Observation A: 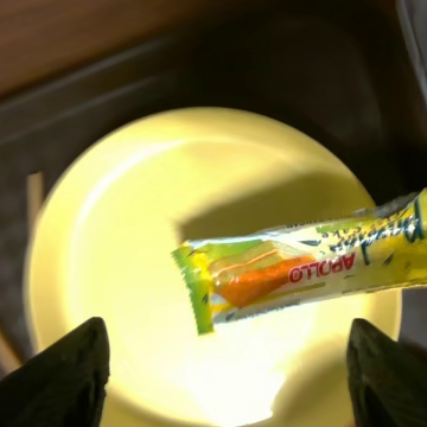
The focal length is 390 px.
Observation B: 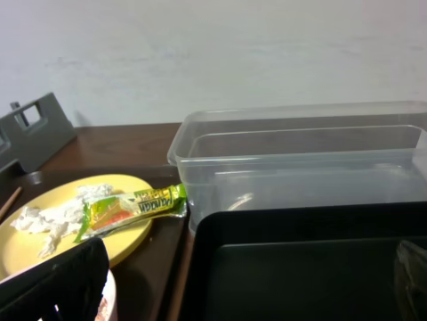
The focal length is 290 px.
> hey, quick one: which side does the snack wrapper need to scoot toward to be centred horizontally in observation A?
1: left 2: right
1
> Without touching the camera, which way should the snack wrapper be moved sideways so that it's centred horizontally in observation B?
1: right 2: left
1
